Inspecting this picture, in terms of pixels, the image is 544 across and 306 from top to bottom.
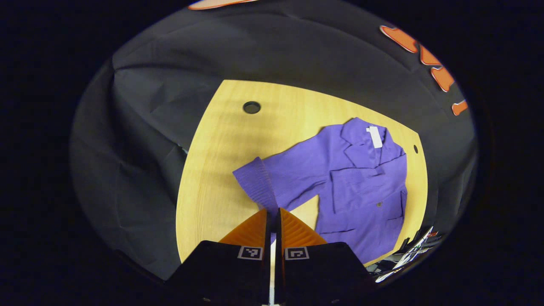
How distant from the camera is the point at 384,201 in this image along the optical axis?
31.7 centimetres

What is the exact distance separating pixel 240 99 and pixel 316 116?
0.271 m

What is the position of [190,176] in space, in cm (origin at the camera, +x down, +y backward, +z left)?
(7.0, -31.5, 22.0)

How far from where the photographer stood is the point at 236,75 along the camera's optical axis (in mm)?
419

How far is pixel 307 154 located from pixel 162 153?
30.69 inches

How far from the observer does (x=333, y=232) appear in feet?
0.924

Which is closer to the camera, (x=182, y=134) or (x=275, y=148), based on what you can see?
(x=275, y=148)

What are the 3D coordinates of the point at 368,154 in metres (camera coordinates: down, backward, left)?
(0.003, -0.385, -0.330)

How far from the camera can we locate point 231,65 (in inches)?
14.05

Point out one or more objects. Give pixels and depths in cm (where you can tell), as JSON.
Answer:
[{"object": "cuff", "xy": [254, 183]}, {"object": "purple ribbed garment", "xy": [365, 191], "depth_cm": 32.9}, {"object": "white tag", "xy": [375, 137], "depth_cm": 42.3}, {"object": "wooden table", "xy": [212, 170], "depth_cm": 33.0}]

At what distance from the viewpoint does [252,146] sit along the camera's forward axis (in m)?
0.367

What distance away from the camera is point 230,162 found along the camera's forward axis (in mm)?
343

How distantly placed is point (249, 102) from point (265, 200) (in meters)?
0.391

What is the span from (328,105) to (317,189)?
35.5 centimetres

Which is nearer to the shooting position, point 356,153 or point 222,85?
point 356,153

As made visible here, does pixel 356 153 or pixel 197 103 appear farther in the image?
pixel 197 103

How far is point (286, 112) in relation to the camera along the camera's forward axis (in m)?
0.427

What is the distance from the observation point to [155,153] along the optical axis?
0.565 metres
